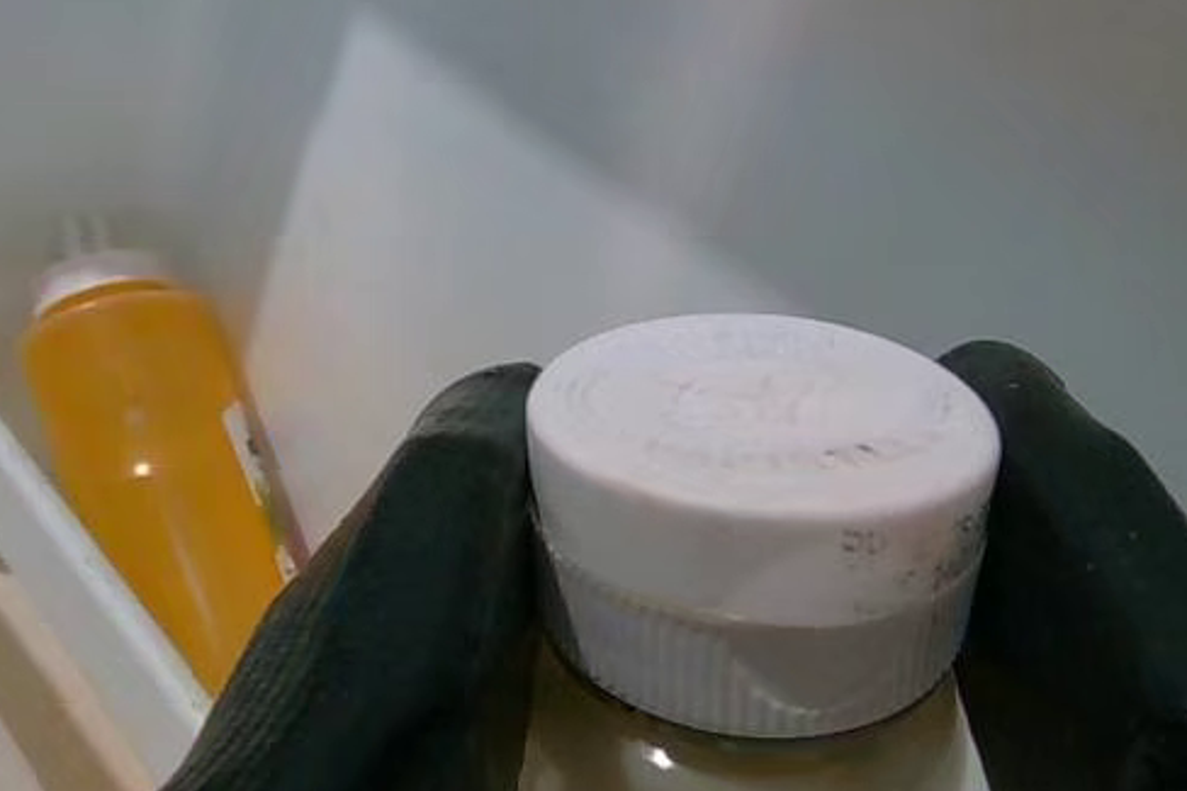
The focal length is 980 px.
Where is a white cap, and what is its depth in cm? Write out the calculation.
Position in the image: (764, 485)
Edge pixels: (541, 525), (983, 525)
Size in pixels = 983 - 541 = 442 px
Actual size ≈ 3.2 cm
Depth = focal length × actual size / size in pixels = 980 × 3.2 / 442 = 7.1 cm
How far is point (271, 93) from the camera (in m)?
0.277
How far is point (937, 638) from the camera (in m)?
0.071
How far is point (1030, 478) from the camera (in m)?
0.070
